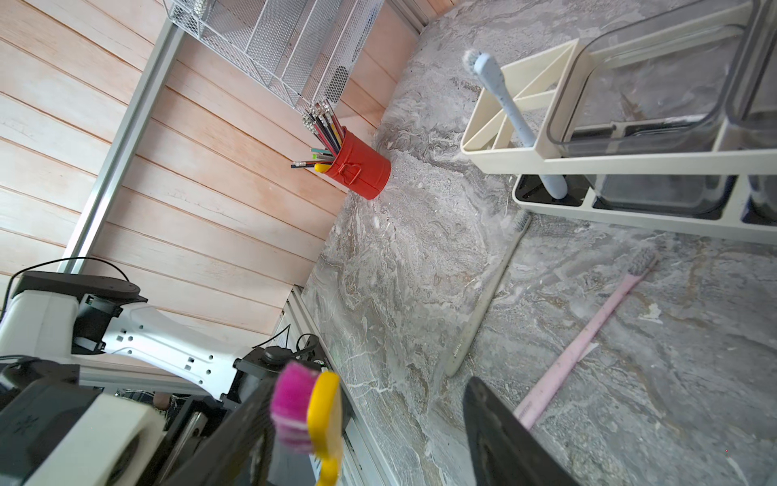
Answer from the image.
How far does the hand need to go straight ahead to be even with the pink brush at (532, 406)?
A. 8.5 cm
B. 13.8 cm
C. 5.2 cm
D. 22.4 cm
A
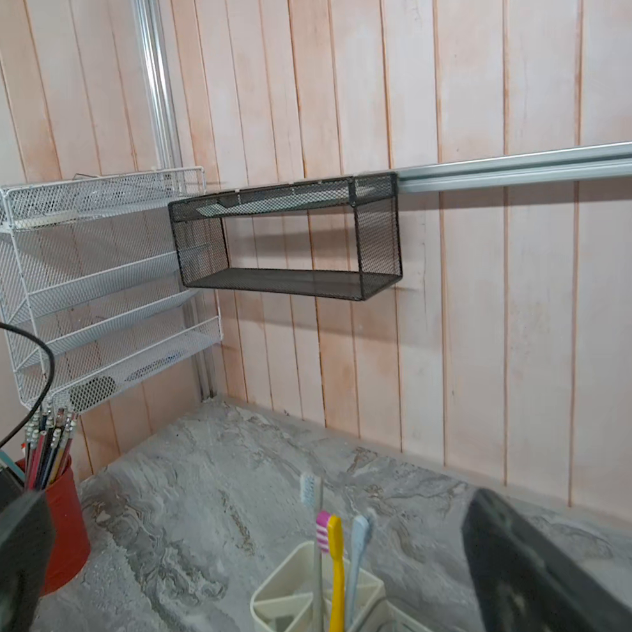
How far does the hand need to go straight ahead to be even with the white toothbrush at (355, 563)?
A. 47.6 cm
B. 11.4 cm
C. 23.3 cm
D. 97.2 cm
B
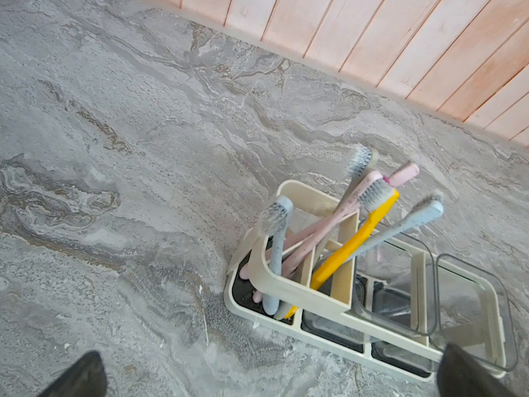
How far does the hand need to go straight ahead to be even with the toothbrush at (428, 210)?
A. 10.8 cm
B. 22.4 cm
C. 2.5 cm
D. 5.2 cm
A
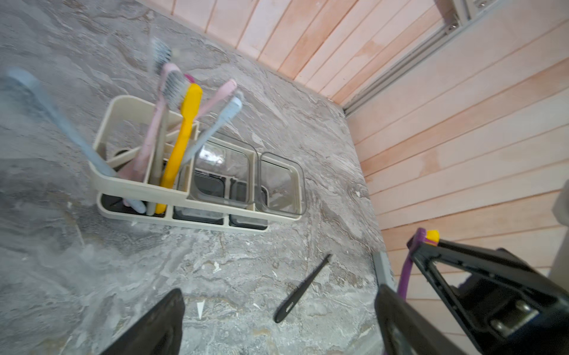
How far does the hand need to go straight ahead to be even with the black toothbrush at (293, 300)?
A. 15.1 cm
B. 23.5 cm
A
